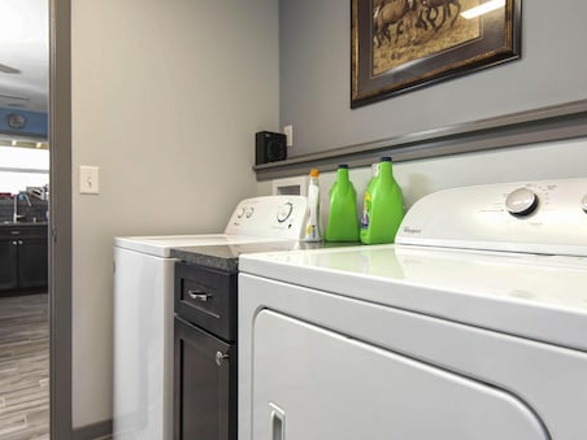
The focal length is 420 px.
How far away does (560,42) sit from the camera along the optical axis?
3.79ft

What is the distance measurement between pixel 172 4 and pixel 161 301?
4.96ft

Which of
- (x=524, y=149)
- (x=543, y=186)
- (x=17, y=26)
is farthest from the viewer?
(x=17, y=26)

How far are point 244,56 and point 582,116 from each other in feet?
5.68

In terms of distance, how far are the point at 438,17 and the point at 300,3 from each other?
981 mm

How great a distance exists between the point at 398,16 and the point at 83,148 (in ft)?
4.64

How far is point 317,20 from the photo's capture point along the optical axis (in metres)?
2.12

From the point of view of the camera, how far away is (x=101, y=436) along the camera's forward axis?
188 centimetres

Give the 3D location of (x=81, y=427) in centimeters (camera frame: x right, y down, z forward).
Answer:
(-90, 89, 184)

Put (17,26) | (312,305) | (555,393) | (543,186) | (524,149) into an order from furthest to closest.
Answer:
1. (17,26)
2. (524,149)
3. (543,186)
4. (312,305)
5. (555,393)

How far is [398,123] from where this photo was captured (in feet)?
5.47

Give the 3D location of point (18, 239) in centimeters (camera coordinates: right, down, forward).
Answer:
(-330, 24, 537)

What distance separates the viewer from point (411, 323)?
53cm

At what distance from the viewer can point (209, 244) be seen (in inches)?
54.3

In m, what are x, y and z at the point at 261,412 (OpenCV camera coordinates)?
(-0.06, 0.40, 0.86)

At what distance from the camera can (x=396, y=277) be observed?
1.95 ft

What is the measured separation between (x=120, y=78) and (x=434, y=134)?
1406 millimetres

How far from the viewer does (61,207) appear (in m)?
1.80

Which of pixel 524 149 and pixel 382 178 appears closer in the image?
pixel 524 149

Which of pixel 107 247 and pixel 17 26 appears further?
pixel 17 26

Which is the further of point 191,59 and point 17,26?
point 17,26

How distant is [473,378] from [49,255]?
5.95ft

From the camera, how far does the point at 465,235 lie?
107cm
